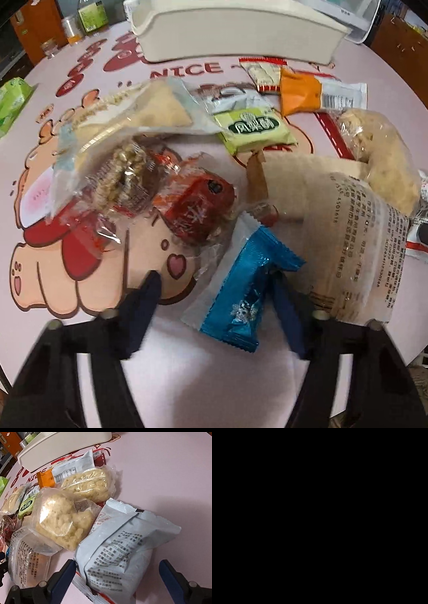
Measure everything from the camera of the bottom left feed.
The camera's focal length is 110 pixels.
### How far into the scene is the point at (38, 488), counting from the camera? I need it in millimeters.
~224 millimetres

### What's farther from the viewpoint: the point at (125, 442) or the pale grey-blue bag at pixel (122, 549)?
the point at (125, 442)

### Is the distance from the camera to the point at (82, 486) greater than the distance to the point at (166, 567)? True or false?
true

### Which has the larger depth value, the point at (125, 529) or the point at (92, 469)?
the point at (92, 469)

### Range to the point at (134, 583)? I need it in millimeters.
~85 millimetres

